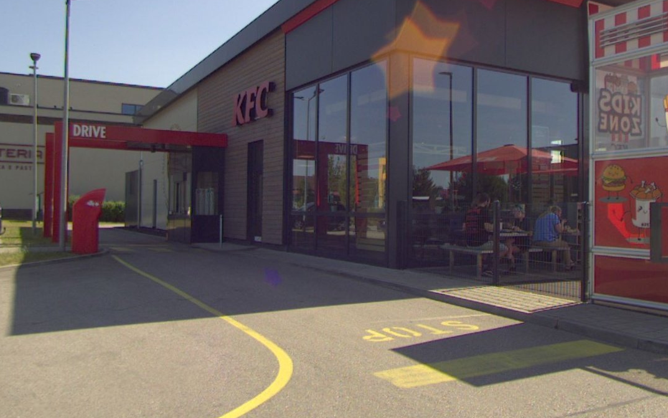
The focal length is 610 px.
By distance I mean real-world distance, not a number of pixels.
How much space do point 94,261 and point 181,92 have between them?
44.8 feet

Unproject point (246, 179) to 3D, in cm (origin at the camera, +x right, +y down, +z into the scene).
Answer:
(-264, -88, 1848)

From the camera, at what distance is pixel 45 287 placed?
9190 millimetres

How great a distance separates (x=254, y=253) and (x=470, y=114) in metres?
5.85

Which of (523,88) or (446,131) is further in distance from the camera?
(446,131)

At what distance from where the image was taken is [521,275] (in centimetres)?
1034

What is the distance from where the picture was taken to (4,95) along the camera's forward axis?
1622 inches

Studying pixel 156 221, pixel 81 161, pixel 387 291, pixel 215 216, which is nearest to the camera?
pixel 387 291

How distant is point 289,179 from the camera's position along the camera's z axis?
646 inches

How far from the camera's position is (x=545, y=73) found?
1398cm

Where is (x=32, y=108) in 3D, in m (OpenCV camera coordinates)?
(-19.31, -6.19, 39.02)

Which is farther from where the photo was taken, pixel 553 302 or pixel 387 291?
pixel 387 291

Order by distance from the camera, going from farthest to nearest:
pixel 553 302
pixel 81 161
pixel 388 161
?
1. pixel 81 161
2. pixel 388 161
3. pixel 553 302

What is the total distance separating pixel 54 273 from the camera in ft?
34.8

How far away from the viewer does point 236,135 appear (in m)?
19.0

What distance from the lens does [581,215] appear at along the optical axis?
324 inches

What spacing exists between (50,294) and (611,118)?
8145 millimetres

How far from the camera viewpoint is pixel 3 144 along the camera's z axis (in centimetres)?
3823

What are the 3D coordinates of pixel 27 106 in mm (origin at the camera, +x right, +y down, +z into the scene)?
(-19560, -6312, 38878)

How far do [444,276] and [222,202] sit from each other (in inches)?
454

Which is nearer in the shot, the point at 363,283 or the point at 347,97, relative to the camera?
the point at 363,283

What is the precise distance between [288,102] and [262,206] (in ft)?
9.59

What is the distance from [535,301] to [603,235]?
1.22m
